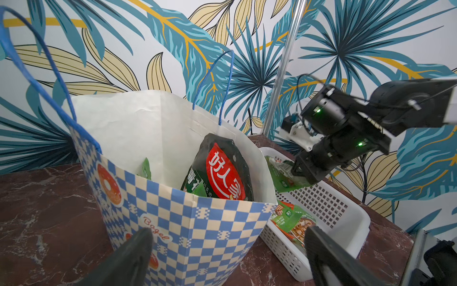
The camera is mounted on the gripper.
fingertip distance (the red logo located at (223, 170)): 15.5 cm
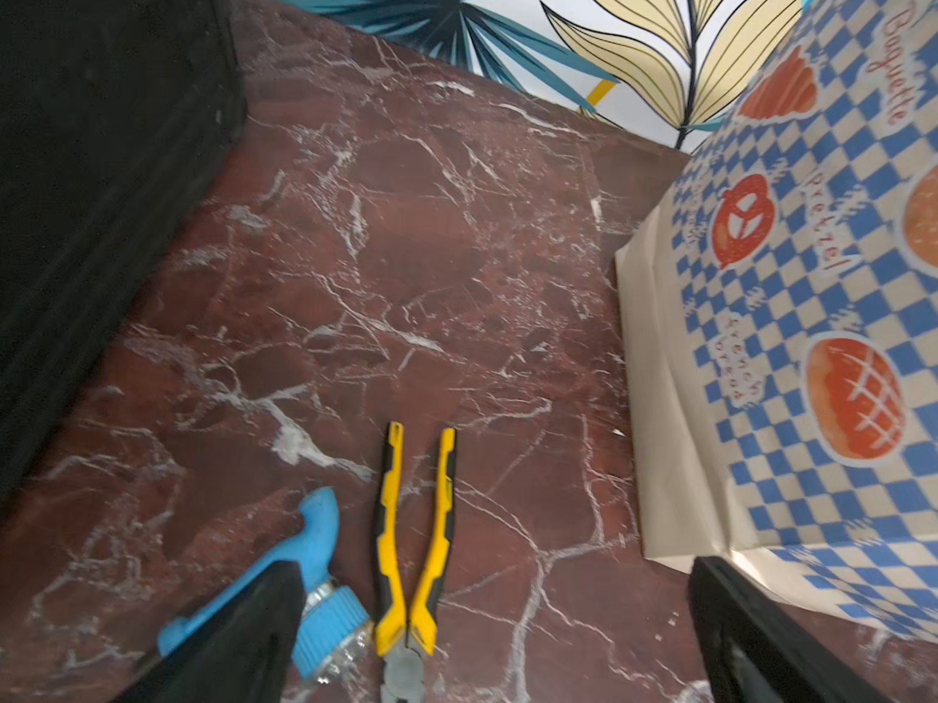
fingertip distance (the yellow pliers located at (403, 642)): 18.1 cm
